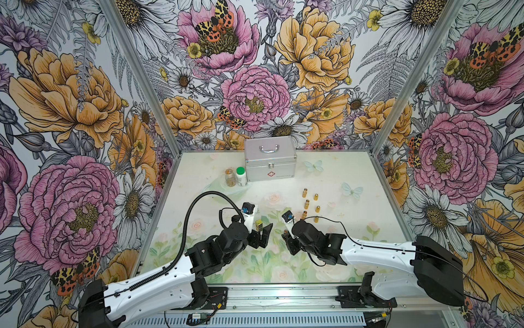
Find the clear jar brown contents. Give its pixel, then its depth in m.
(230, 179), 1.055 m
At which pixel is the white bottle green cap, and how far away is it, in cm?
(241, 171), 101.7 cm
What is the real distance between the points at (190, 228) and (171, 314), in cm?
31.9
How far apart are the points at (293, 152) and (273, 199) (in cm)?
25.4
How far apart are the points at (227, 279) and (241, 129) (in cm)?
74.1
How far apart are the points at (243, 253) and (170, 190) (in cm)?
50.8
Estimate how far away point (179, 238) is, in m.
0.901
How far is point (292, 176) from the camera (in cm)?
111.4
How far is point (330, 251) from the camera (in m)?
0.597
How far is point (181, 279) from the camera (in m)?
0.500
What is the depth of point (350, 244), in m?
0.571
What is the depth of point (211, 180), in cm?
111.2
